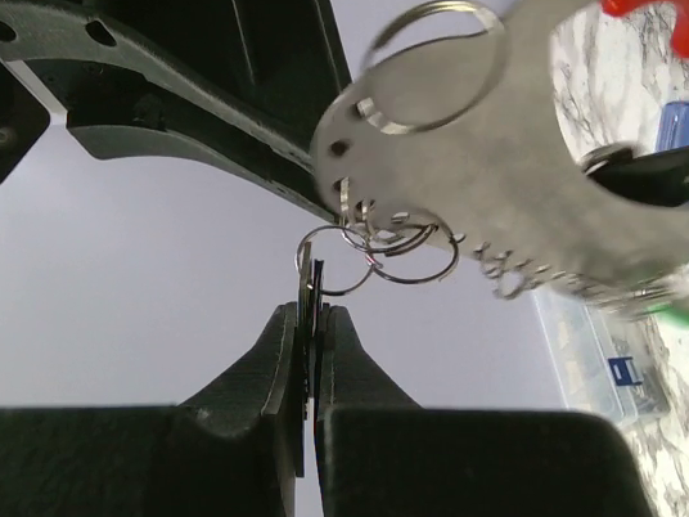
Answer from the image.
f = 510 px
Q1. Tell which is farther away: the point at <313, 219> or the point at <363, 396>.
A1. the point at <313, 219>

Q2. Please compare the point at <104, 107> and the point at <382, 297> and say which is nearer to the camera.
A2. the point at <104, 107>

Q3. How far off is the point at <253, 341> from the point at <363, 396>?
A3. 66.4 cm

